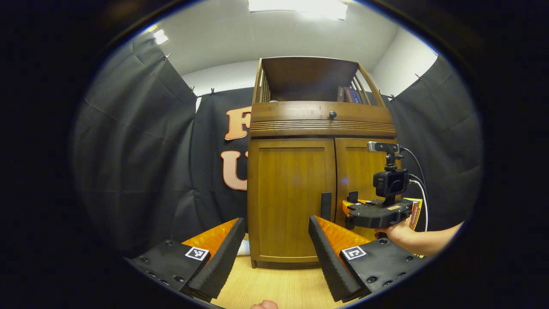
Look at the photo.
- Estimate the distance between the camera and the surface at (259, 256).
A. 126 mm
B. 222 mm
C. 392 mm
- C. 392 mm
- Between the surface at (172, 85) and the surface at (381, 104), what's the distance?
A. 1329 mm
B. 680 mm
C. 2600 mm
- A. 1329 mm
- I'm trying to tell which is farther from the camera, the surface at (298, 259) or the surface at (183, 74).
A. the surface at (298, 259)
B. the surface at (183, 74)
- B. the surface at (183, 74)
- Out of the surface at (381, 104) and the surface at (226, 59), which one is the farther away?
A. the surface at (381, 104)
B. the surface at (226, 59)
- B. the surface at (226, 59)
- Estimate the camera's range to the surface at (198, 163).
A. 454 mm
B. 984 mm
C. 97 mm
D. 209 mm
- B. 984 mm
- Is the surface at (172, 85) nearer than 1400 mm to the camera or not?
A. No
B. Yes
- B. Yes
- what is distance between the surface at (183, 74) and the surface at (259, 256)
A. 33512 mm
B. 3765 mm
C. 7802 mm
D. 16170 mm
- B. 3765 mm
